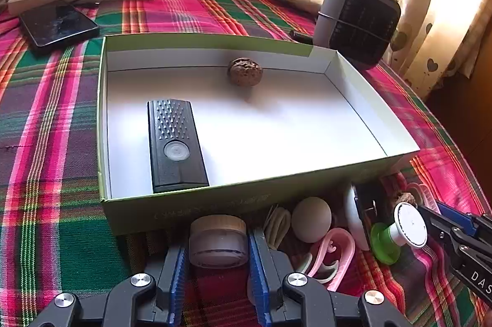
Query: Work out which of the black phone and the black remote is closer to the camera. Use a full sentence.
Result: Comparing how far the black phone and the black remote are from the camera, the nearer is the black remote.
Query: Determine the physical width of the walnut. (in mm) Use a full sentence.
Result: The width across the walnut works out to 29 millimeters.
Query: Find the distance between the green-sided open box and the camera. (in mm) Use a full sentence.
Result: Seen from the camera, the green-sided open box lies at a depth of 188 millimeters.
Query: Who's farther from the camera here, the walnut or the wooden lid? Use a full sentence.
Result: From the camera's viewpoint, the farther of the walnut and the wooden lid is the walnut.
